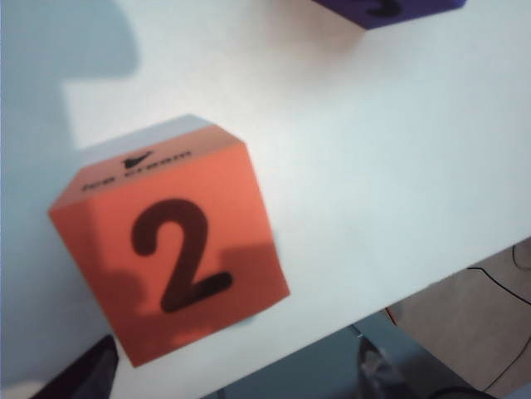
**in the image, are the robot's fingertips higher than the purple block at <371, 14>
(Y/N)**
N.

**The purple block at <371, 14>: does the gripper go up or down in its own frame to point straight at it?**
Up.

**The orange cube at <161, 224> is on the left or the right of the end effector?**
Left.

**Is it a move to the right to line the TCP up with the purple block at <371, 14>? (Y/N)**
Y.

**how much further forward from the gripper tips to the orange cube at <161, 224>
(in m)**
Roughly 0.017 m.

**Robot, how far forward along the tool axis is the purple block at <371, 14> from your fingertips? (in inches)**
Roughly 3.2 in.

